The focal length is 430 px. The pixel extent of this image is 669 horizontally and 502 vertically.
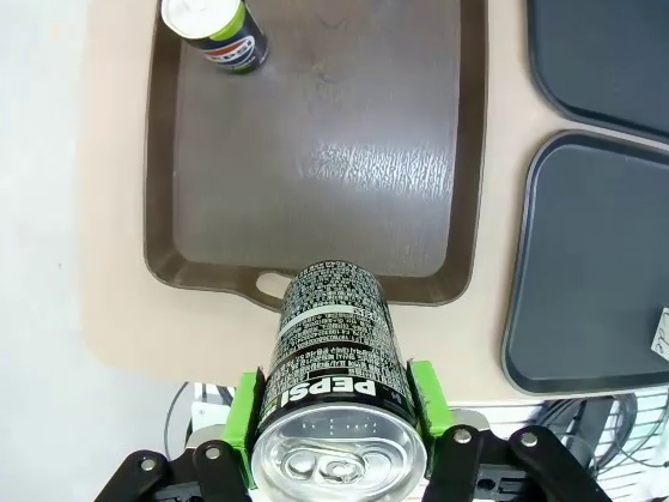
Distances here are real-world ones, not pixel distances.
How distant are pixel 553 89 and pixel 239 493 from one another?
0.405 meters

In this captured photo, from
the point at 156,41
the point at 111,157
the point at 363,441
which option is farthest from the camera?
the point at 111,157

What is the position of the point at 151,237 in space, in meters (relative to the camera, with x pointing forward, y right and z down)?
(0.362, -0.162, -0.012)

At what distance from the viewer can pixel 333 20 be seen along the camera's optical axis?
341mm

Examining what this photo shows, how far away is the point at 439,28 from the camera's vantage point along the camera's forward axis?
341mm

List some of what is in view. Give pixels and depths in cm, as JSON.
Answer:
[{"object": "long brown plastic tray", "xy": [317, 169], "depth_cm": 36.8}]

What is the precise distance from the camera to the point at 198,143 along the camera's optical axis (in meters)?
0.364

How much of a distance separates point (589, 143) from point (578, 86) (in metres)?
0.055

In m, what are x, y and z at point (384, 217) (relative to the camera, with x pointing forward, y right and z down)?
(0.375, 0.044, -0.029)

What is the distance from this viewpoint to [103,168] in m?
0.371

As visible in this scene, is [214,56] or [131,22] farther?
[131,22]

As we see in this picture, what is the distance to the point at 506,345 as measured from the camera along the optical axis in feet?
1.296

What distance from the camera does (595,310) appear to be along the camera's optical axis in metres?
0.393

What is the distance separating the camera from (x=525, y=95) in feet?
1.159

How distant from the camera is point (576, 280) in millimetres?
386

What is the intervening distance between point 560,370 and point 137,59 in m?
0.526

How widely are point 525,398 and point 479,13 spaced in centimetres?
37.8

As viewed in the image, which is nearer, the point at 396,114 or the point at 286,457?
the point at 286,457
